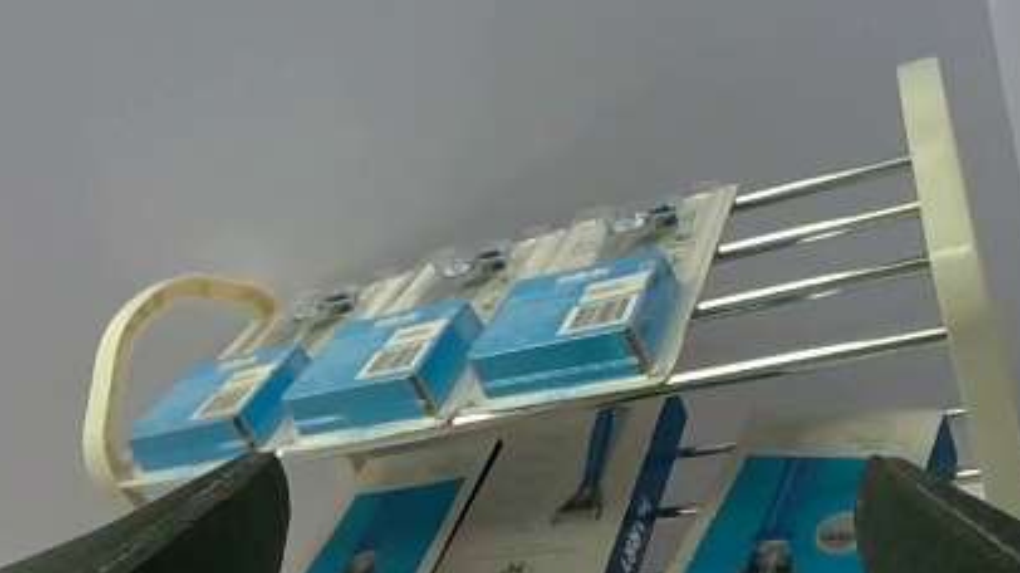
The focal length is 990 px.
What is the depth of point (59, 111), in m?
0.622
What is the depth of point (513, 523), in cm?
58.3
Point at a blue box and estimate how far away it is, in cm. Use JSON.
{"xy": [589, 325], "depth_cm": 41.9}
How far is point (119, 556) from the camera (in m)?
0.101
